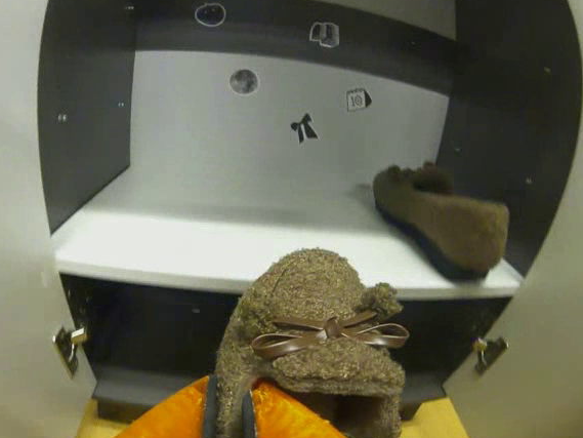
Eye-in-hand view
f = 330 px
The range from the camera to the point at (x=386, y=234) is 14.0 inches.
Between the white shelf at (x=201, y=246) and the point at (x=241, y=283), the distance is 2.4 inches.
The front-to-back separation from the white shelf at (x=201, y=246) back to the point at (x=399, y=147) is 7.9 inches.
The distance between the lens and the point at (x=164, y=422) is 3.5 inches.
